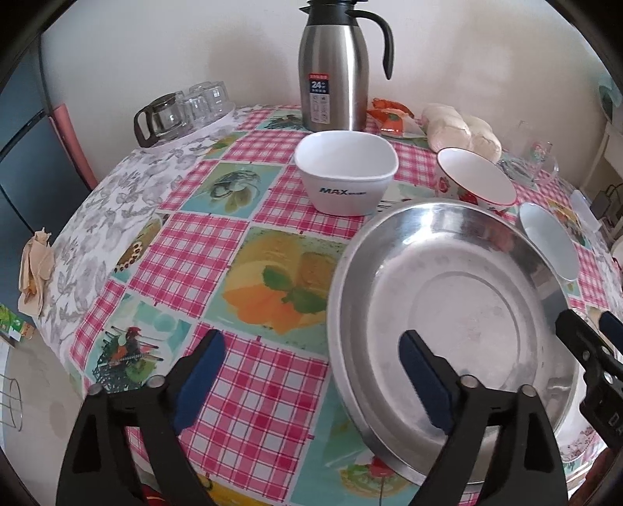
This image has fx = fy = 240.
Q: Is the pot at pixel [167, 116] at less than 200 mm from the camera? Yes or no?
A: No
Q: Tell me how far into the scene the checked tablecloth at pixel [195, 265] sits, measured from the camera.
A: 237 mm
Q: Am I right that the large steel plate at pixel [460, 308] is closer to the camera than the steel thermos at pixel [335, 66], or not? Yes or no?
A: Yes
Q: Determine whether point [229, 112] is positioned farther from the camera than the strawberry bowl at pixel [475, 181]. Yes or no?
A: Yes
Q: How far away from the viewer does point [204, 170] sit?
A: 344 mm
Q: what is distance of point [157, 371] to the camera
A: 169 mm
